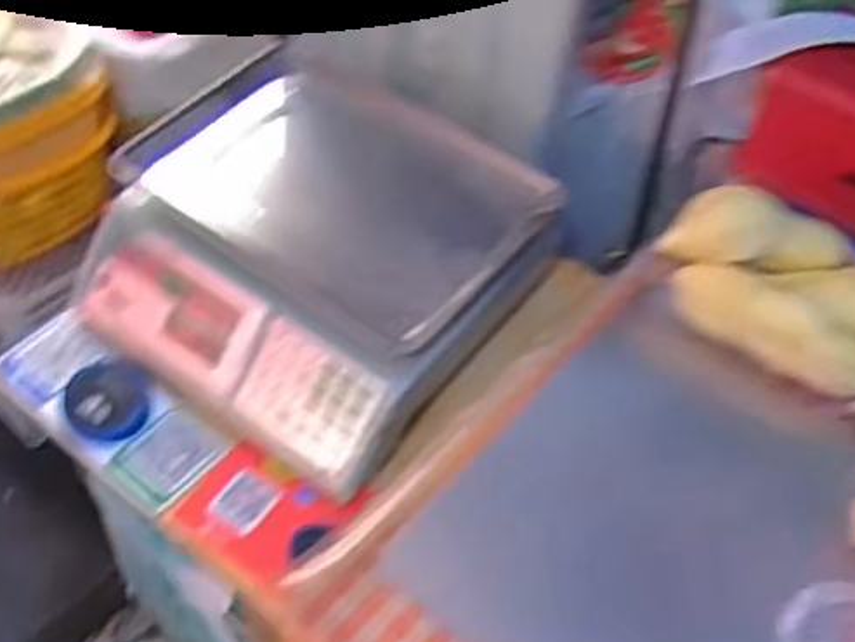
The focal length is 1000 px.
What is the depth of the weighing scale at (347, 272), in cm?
89.4
